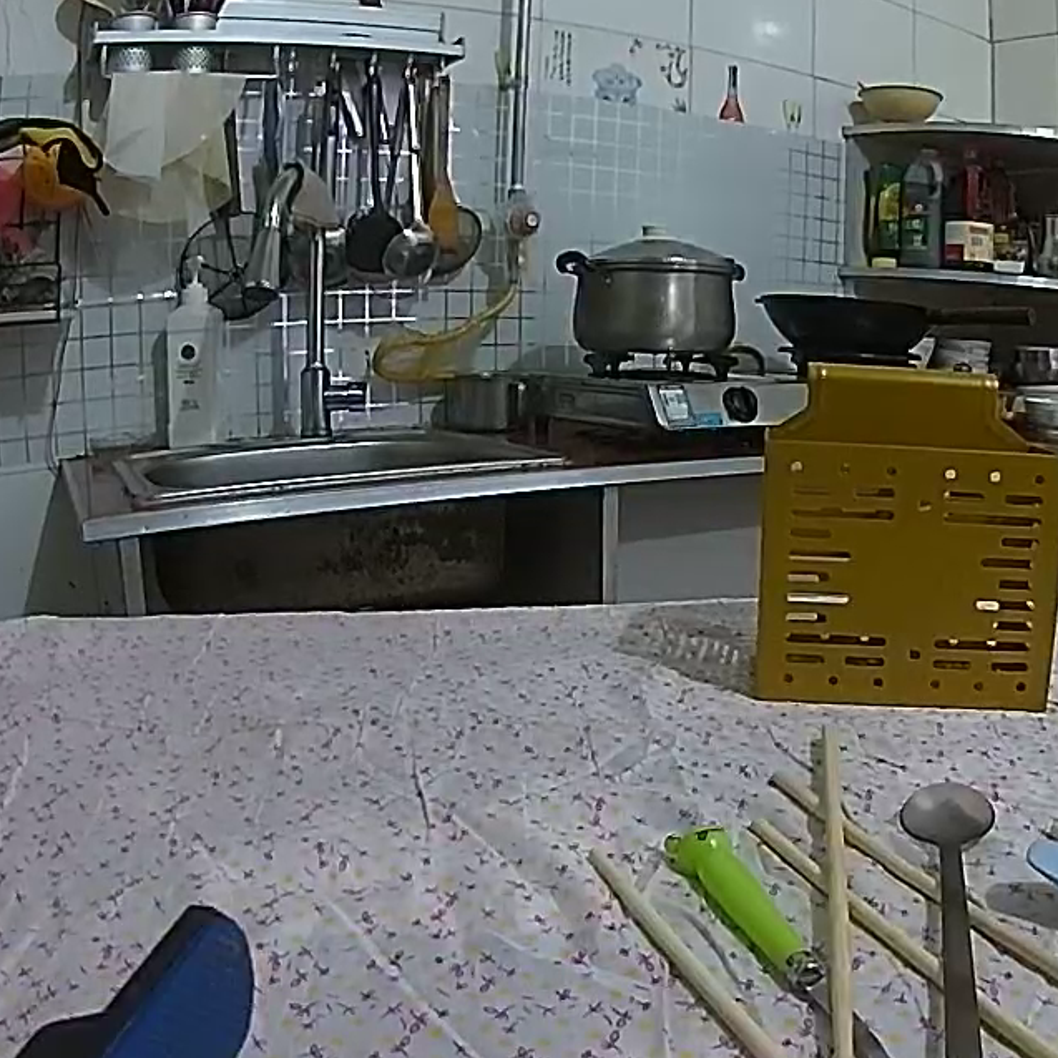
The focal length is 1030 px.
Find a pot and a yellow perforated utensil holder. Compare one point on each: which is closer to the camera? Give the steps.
Pot: at (650, 301), depth ≈ 144.0 cm
Yellow perforated utensil holder: at (911, 552), depth ≈ 48.9 cm
Comparison: 48.9 < 144.0
Closer: yellow perforated utensil holder
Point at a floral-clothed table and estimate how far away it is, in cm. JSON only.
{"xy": [271, 768], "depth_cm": 41.0}
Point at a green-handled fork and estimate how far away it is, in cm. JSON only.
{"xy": [744, 899], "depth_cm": 31.8}
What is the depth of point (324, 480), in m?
1.078
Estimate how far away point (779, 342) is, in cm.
197.8
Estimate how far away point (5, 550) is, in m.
1.321
